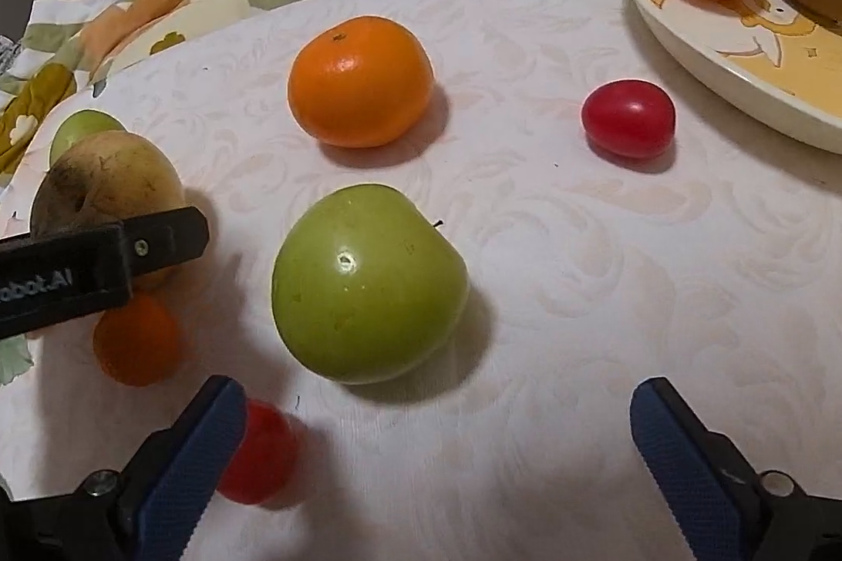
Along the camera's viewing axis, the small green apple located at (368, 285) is 4.3 in out.
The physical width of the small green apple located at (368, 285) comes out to 2.0 in.
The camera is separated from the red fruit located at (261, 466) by 4.6 in.
